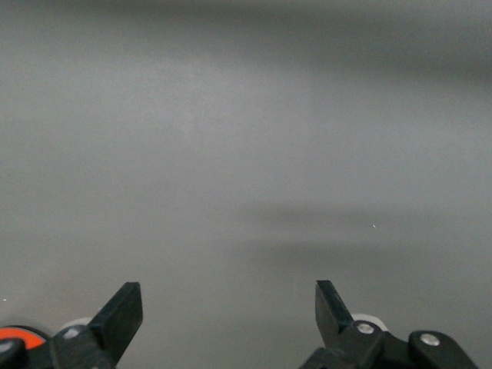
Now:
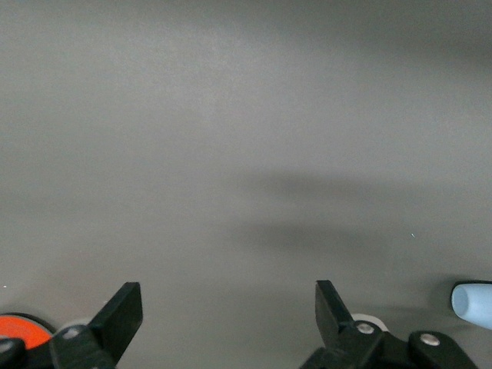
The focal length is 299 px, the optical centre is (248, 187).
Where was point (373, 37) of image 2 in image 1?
[321, 59]
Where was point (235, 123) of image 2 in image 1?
[211, 136]
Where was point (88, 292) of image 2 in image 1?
[84, 300]
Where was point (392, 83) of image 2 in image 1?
[341, 96]
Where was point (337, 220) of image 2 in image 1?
[307, 217]
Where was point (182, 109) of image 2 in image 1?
[165, 127]
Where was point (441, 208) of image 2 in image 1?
[396, 201]
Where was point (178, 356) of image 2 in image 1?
[170, 358]
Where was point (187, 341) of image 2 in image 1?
[178, 342]
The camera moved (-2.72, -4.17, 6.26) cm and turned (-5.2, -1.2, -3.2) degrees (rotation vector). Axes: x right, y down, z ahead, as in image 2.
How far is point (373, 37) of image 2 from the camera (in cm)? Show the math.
In image 1: (321, 59)
Lens distortion: small
Without the rotation = (321, 59) rotated by (5.2, 1.2, 3.2) degrees = (339, 29)
Disparity in x = 339 - 373 = -34 px
Pixels from centre = 339 - 248 = 91 px
Depth = (focal length * move right - pixels from centre * move ahead) / disparity = (299 * (-2.72) - 91 * 6.26) / (-34) = (-813.28 - 569.66) / (-34) = -1382.94 / (-34) = 40.7 cm
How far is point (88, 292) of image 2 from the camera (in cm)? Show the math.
In image 1: (84, 300)
Lens distortion: small
Without the rotation = (84, 300) rotated by (5.2, 1.2, 3.2) degrees = (91, 260)
Disparity in y = 260 - 292 = -32 px
Pixels from centre = 260 - 187 = 73 px
Depth = (focal length * move down - pixels from centre * move ahead) / disparity = (299 * (-4.17) - 73 * 6.26) / (-32) = (-1246.83 - 456.98) / (-32) = -1703.81 / (-32) = 53.2 cm
